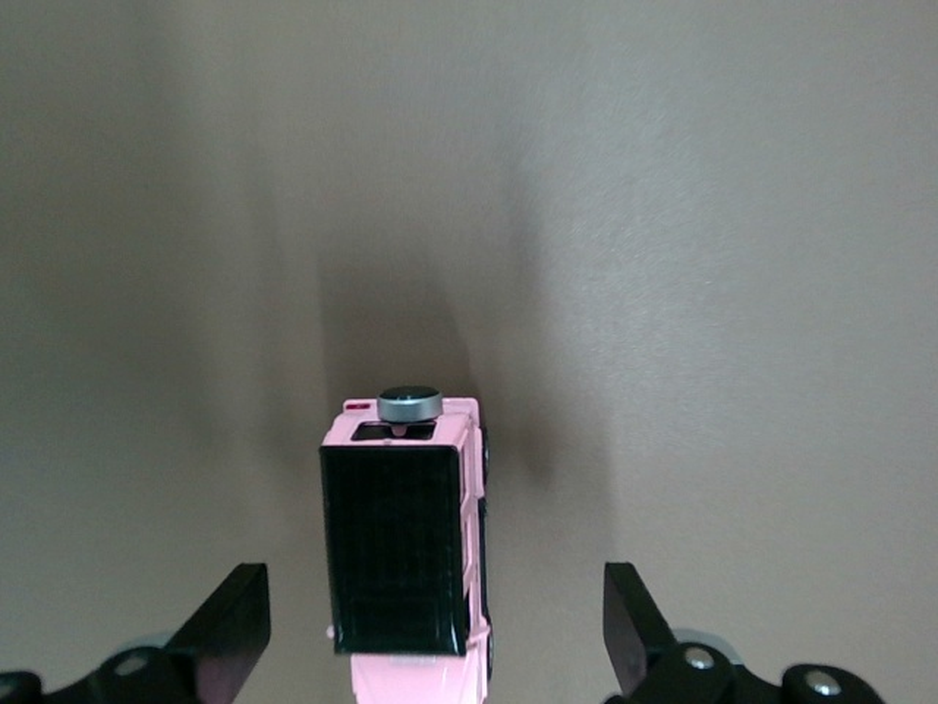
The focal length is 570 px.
**In the end effector's frame, what displacement reaches the pink jeep toy?**
10 mm to the left, 35 mm up, 0 mm forward

